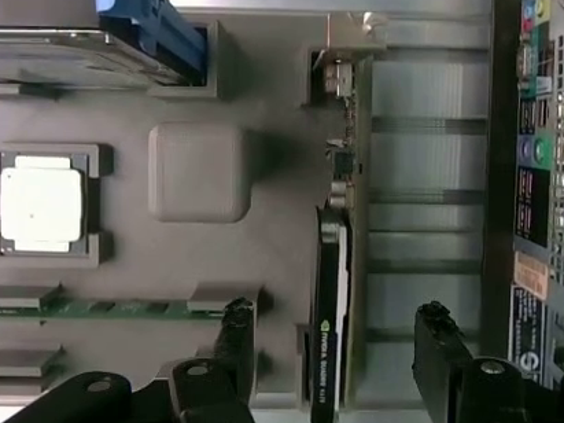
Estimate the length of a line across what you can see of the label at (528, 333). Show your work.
Actual span ≈ 1.8 cm
Opposite edges: (511, 332), (545, 334)
Span in the image = sqrt((545 - 511)^2 + (334 - 332)^2) = 34 px
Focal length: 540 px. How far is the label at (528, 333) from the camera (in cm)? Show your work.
Depth = focal length * actual span / span in the image = 540 * 1.8 / 34 = 28.6 cm
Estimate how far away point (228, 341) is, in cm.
12.6
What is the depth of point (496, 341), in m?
0.289
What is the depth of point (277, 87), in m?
0.293
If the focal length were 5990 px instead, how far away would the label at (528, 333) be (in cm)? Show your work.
Depth = focal length * actual span / span in the image = 5990 * 1.8 / 34 = 317.1 cm
